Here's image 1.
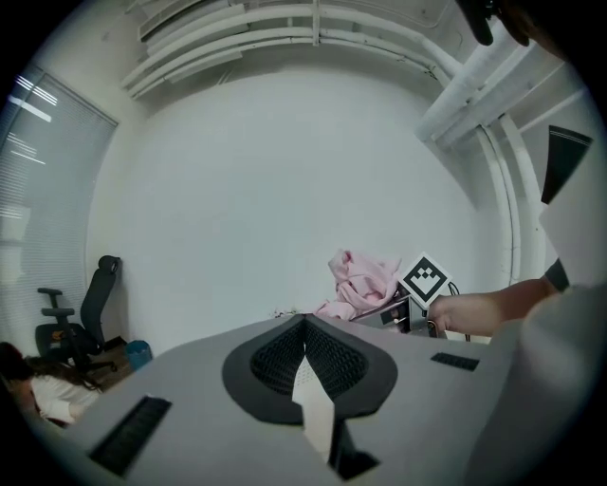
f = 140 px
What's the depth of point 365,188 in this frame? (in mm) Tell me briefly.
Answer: The distance between the lens and point 365,188 is 672 mm.
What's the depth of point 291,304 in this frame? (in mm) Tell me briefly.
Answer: The photo places point 291,304 at a depth of 632 mm.
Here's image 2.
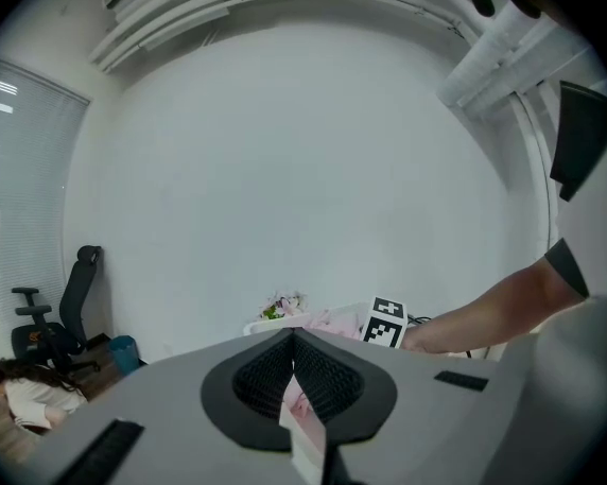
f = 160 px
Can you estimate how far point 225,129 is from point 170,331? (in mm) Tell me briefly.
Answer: Straight-line distance, point 170,331 to point 225,129: 1067 mm.
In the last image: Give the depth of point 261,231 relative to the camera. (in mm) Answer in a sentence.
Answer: From where the picture was taken, point 261,231 is about 626 mm away.
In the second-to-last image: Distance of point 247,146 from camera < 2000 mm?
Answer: Yes
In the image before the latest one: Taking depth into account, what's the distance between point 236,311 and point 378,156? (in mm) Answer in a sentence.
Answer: In the real scene, point 236,311 and point 378,156 are separated by 1131 mm, point to point.
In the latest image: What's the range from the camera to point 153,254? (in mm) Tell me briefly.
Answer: The z-distance from the camera to point 153,254 is 633 mm.
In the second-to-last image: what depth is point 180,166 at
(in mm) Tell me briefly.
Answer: Measured from the camera, point 180,166 is 708 mm away.
